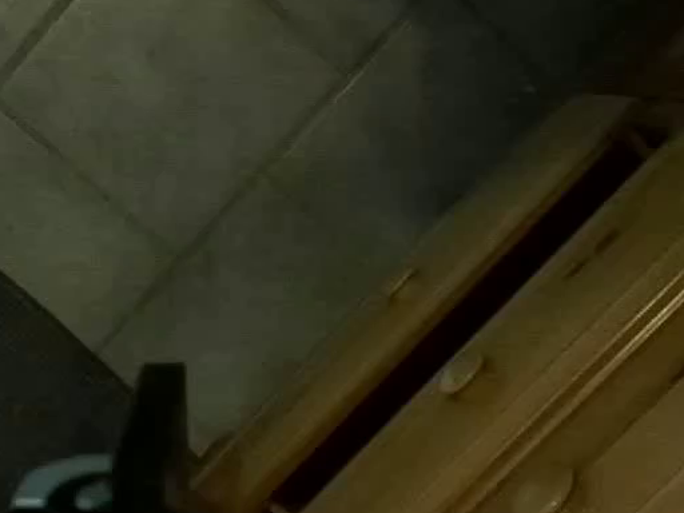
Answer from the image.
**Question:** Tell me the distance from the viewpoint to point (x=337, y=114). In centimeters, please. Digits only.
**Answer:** 115.3

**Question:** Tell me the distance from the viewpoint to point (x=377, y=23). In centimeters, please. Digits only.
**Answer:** 113.4

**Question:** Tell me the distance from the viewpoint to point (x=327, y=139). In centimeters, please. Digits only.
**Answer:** 115.8

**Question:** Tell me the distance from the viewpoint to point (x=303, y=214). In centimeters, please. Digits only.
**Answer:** 117.5

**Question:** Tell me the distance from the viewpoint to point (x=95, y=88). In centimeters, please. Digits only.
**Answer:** 113.3

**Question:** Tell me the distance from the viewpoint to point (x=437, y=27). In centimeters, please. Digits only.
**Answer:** 113.6

